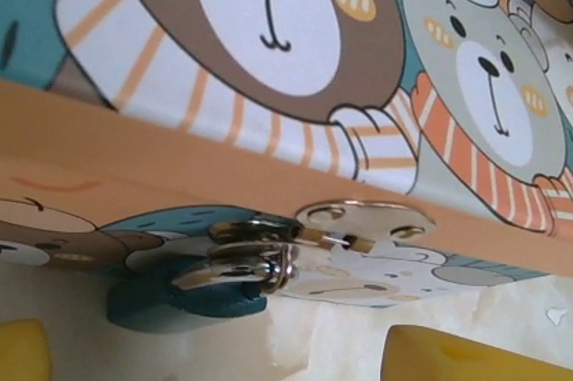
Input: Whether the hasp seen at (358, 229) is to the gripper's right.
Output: Yes
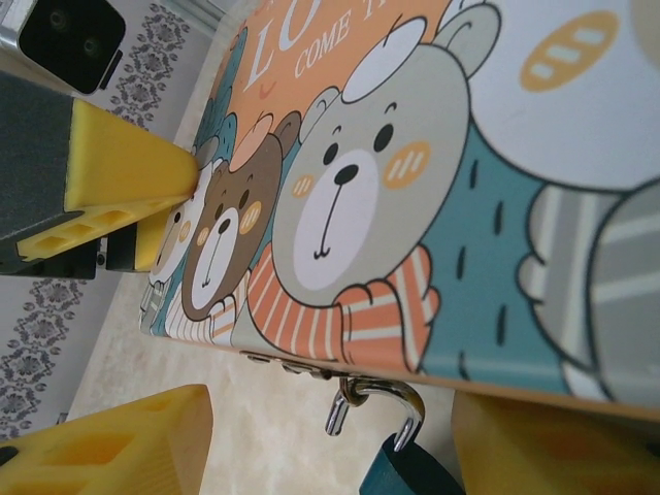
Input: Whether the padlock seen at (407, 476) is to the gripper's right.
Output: Yes
